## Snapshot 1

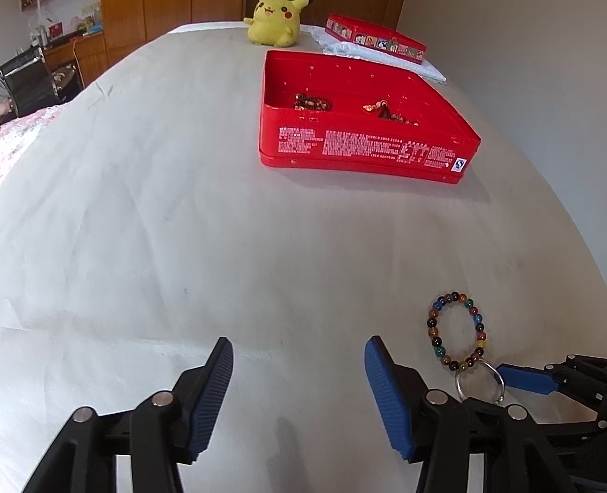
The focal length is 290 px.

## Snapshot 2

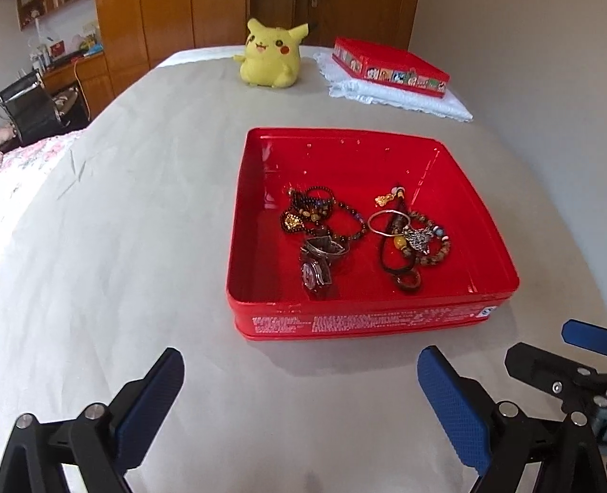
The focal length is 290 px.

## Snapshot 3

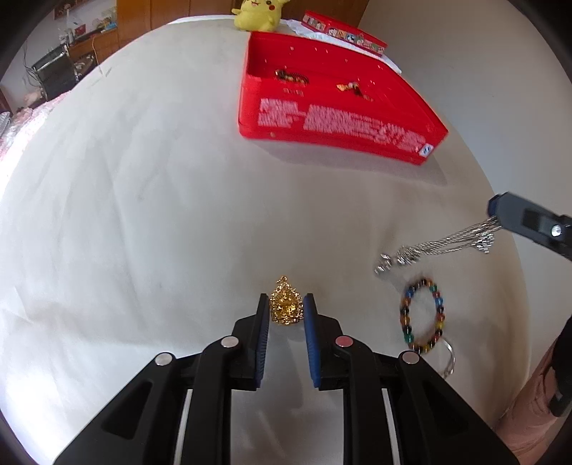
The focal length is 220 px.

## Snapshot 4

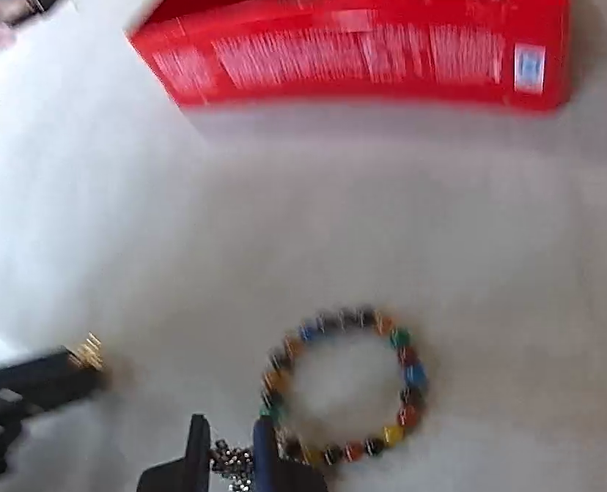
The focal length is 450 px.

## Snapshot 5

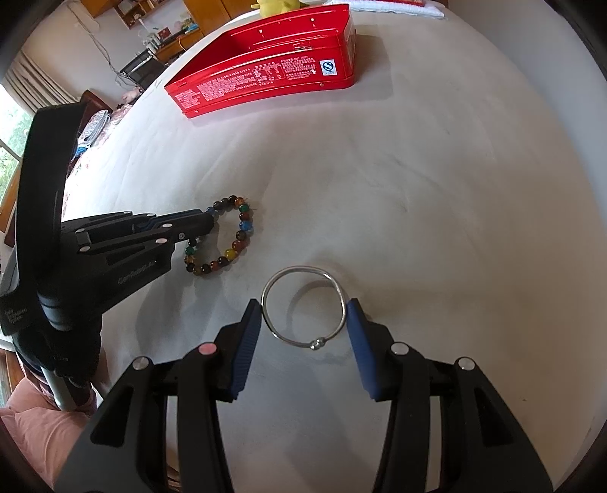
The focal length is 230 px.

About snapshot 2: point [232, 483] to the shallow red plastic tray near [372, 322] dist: 0.169 metres
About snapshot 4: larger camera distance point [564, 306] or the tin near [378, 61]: the tin near [378, 61]
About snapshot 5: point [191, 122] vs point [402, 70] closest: point [402, 70]
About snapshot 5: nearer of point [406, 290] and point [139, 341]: point [406, 290]
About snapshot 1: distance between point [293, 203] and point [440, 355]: 0.178 metres
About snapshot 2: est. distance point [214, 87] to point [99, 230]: 0.435 metres
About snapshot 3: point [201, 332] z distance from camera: 0.123 metres
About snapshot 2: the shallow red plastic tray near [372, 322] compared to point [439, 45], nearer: the shallow red plastic tray near [372, 322]
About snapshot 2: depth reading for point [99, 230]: 0.298 metres
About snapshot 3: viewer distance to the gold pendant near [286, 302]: 0.123 metres
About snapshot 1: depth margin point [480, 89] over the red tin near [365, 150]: 0.903 metres
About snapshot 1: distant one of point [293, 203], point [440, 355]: point [293, 203]
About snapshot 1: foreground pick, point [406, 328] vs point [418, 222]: point [406, 328]
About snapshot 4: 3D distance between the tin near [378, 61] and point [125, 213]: 0.174 metres
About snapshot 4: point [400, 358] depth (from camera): 0.172 metres
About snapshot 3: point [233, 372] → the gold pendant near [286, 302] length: 0.061 metres
